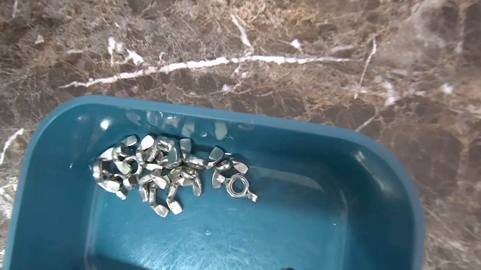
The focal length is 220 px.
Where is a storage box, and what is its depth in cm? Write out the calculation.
Location: (14, 234)
Edges: (10, 224), (424, 224)
Apparent size = 424 - 10 = 414 px
Real size ~ 24.8 cm
Distance = focal length * real size / apparent size = 220 * 24.8 / 414 = 13.2 cm
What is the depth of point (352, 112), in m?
0.184
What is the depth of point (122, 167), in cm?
19.3
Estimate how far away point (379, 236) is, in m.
0.141
